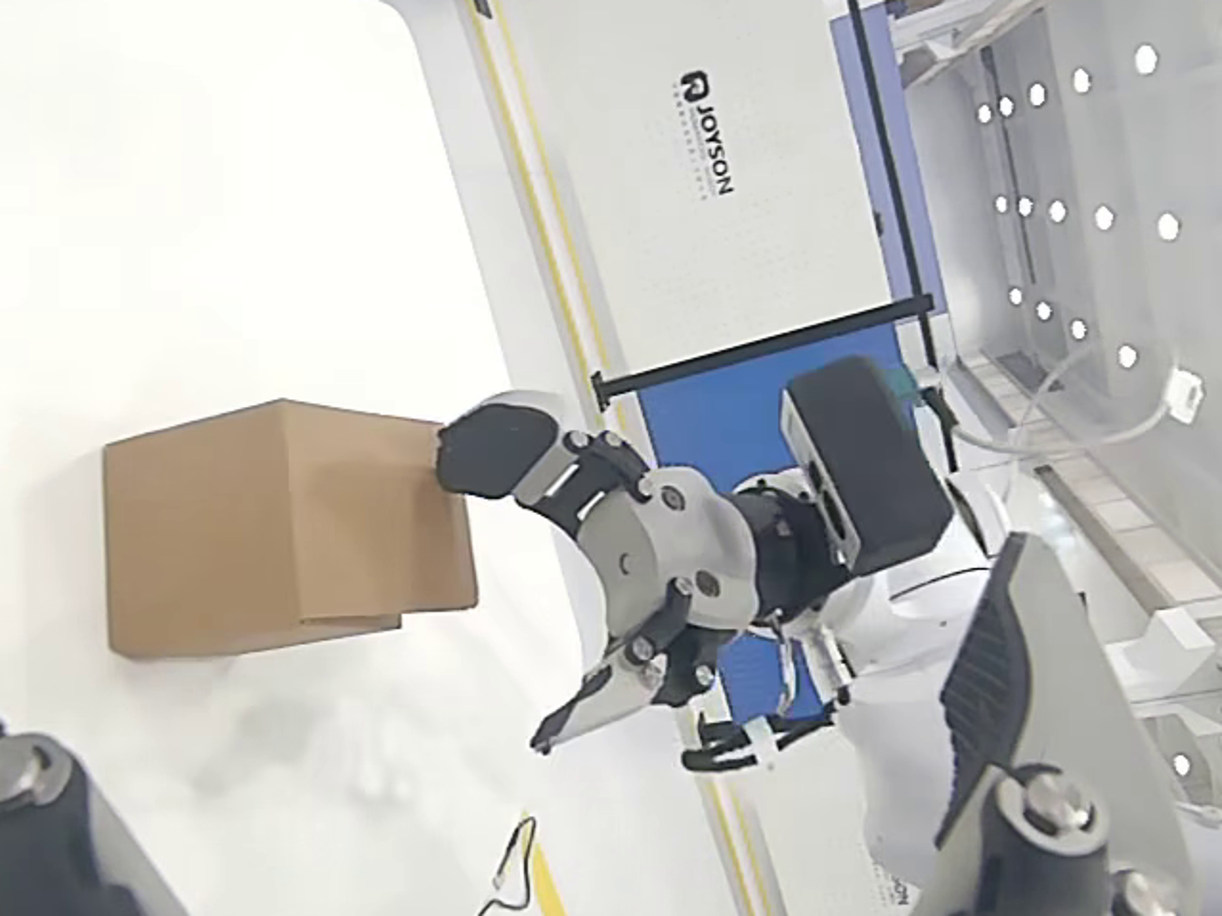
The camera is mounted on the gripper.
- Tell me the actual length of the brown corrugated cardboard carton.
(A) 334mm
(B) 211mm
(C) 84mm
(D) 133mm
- D
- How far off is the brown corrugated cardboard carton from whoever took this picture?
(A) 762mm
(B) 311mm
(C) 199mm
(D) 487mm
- B
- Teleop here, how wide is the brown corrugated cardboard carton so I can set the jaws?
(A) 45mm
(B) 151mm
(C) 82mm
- C
